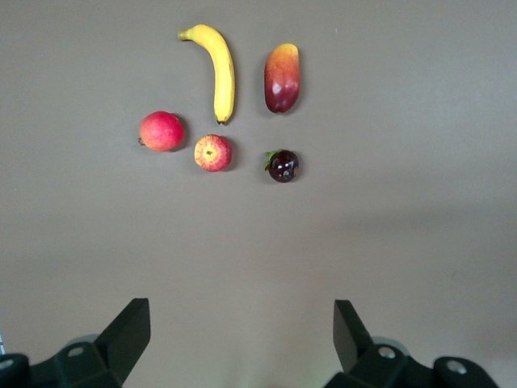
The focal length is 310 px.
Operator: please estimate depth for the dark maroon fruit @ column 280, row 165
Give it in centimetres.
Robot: 57.2 cm from the camera.
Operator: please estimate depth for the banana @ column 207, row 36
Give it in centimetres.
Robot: 56.7 cm from the camera.
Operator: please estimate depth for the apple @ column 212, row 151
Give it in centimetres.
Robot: 57.1 cm from the camera.
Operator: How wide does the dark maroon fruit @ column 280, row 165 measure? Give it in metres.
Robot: roughly 0.064 m
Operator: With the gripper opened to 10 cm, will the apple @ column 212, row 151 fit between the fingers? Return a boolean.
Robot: True
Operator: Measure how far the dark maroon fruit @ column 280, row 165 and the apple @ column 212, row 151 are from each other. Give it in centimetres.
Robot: About 12.6 cm.
